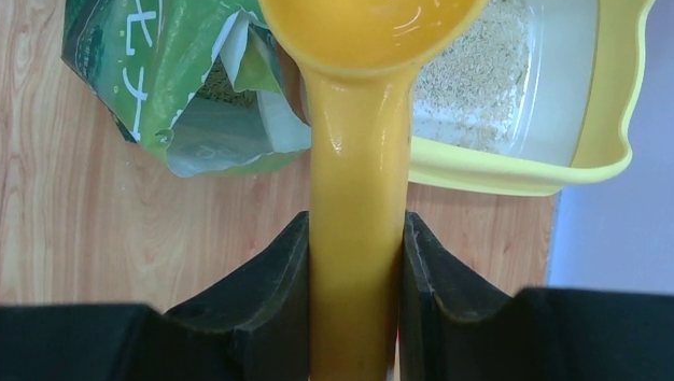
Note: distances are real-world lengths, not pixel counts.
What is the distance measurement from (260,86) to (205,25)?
0.034 metres

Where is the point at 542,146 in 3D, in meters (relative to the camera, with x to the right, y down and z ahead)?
(0.253, -0.054, 0.558)

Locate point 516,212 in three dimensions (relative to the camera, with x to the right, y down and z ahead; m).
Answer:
(0.242, 0.029, 0.615)

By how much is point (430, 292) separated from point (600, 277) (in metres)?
0.651

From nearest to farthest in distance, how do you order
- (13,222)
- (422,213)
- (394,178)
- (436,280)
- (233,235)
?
1. (436,280)
2. (394,178)
3. (13,222)
4. (233,235)
5. (422,213)

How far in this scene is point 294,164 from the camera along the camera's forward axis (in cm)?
45.0

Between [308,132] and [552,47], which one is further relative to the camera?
[552,47]

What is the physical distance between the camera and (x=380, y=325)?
115mm

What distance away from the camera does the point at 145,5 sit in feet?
0.670

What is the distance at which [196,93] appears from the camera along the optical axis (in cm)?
18.1

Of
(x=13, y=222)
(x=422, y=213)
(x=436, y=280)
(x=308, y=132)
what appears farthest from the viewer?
(x=422, y=213)

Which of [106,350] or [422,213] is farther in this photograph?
[422,213]

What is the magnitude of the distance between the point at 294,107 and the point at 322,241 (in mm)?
108

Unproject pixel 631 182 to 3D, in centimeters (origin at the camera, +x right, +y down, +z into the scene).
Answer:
(38.9, -1.1, 59.2)

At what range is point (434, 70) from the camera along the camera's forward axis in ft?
1.669

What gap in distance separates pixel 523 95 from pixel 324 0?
0.539m

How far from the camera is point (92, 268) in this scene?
0.379 m

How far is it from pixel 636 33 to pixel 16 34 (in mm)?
554

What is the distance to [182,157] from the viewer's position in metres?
0.177

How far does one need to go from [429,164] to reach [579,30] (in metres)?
0.304

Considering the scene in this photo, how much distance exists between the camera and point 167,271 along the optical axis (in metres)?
0.408

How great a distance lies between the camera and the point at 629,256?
592 millimetres

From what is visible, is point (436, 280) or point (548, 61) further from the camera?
point (548, 61)
